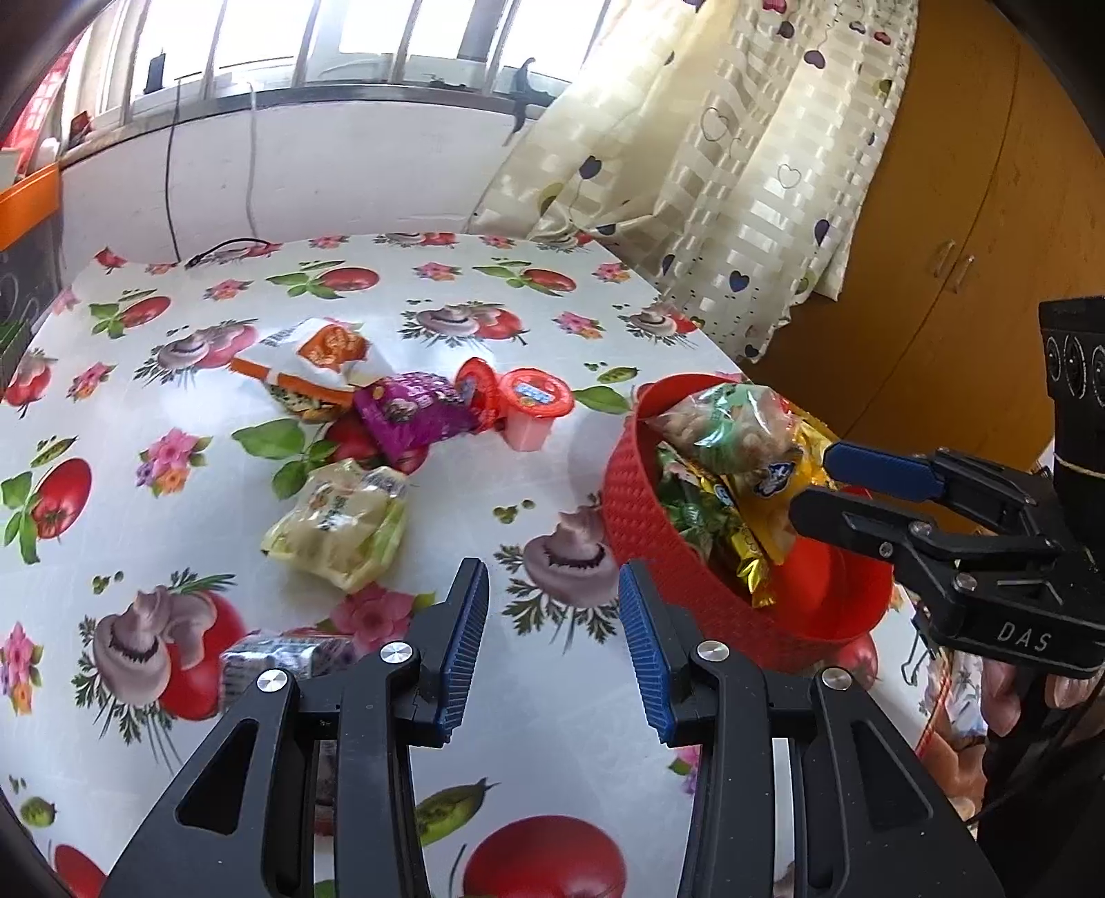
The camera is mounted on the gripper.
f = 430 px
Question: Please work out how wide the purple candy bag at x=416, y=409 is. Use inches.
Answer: The purple candy bag at x=416, y=409 has a width of 2.0 inches.

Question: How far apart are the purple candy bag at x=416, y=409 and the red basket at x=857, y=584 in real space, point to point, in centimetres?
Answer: A string stretched from the purple candy bag at x=416, y=409 to the red basket at x=857, y=584 would measure 29.0 centimetres.

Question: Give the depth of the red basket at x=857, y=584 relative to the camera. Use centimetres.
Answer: The red basket at x=857, y=584 is at a depth of 21.8 centimetres.

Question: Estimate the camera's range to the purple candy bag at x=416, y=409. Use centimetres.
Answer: In camera coordinates, the purple candy bag at x=416, y=409 has a depth of 20.5 centimetres.

